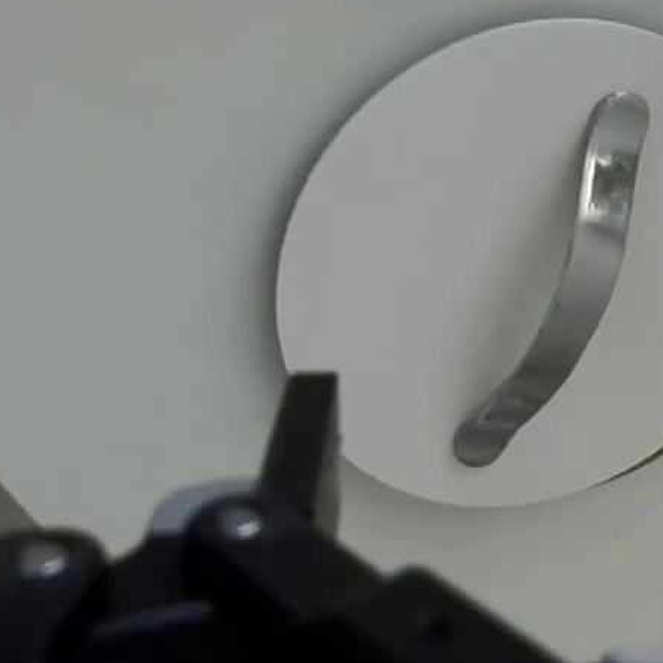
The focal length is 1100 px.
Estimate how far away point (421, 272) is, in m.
0.41
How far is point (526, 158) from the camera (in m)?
0.40
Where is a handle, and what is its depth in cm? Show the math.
Pixel: (621, 116)
Edge pixels: (491, 462), (646, 102)
Apparent size = √((646 − 491)² + (462 − 102)²) = 392 px
Physical size ≈ 15.5 cm
Depth = focal length × physical size ÷ apparent size = 1100 × 15.5 ÷ 392 = 43.5 cm
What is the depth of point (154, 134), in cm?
36.7
